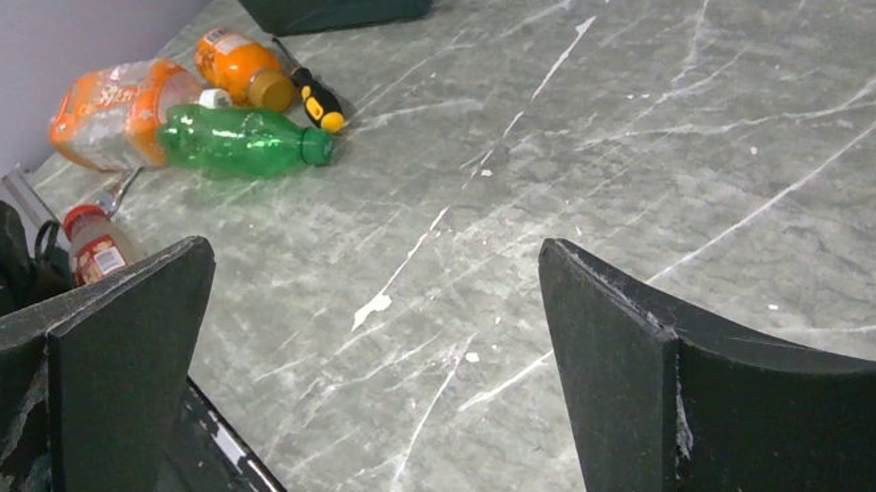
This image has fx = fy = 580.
In a 180-degree rotated copy of this photo, is the gripper to the left of the green bottle near [244, 141]?
yes
Pushing the green bottle near [244, 141] rightward: does that bring it nearer the image centre?
yes
